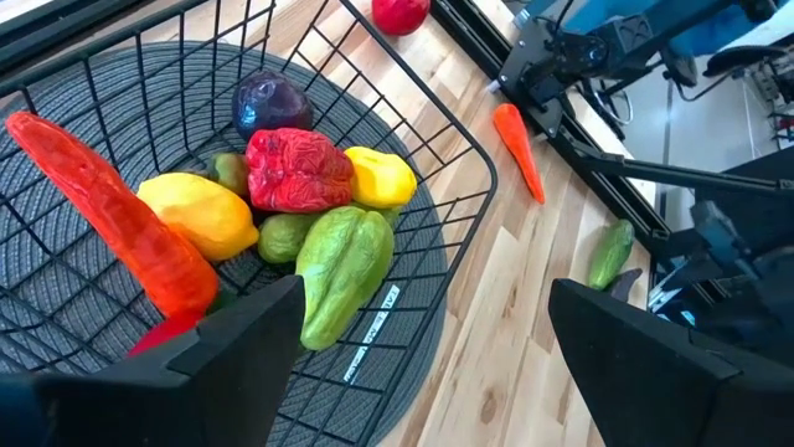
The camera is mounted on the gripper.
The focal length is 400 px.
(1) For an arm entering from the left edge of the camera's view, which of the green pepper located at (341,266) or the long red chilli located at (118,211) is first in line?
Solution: the long red chilli
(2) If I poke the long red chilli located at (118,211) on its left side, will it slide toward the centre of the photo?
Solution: yes
